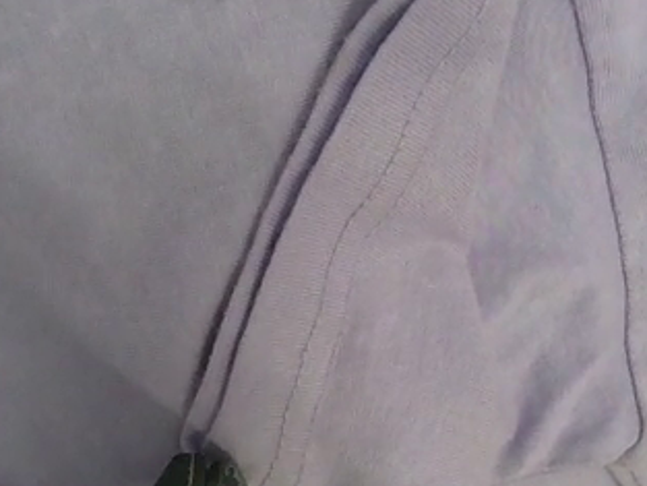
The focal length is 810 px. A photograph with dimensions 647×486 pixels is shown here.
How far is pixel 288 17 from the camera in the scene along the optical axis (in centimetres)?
14.0

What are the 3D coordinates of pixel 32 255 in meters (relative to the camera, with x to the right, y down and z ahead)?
(-0.050, 0.002, 0.135)

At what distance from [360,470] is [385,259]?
0.152 ft

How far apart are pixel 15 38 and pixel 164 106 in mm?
26

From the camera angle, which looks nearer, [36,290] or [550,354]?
[36,290]

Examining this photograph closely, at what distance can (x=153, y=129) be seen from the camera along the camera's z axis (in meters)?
0.137

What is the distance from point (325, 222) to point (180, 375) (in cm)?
4.0

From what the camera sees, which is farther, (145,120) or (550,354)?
(550,354)

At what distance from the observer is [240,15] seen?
13.7cm

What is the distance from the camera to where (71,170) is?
0.134 m

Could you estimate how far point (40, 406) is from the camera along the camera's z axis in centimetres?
14.2

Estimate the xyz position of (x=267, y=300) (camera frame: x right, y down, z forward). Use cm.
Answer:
(-1.1, 1.1, 15.1)

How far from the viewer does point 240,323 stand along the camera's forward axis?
15.0 centimetres

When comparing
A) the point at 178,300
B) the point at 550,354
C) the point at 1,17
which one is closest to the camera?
the point at 1,17

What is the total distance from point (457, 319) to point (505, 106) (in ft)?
0.138

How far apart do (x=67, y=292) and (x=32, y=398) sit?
2.1 centimetres

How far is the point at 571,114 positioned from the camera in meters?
0.164

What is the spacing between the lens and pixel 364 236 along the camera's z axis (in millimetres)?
153

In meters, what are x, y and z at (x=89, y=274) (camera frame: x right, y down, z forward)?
(-0.041, 0.005, 0.139)

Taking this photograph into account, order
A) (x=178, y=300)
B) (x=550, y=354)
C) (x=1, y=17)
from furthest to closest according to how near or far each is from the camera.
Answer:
(x=550, y=354) > (x=178, y=300) > (x=1, y=17)

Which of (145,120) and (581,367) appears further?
(581,367)

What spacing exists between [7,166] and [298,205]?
0.051 metres

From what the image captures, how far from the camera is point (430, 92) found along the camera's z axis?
148 mm
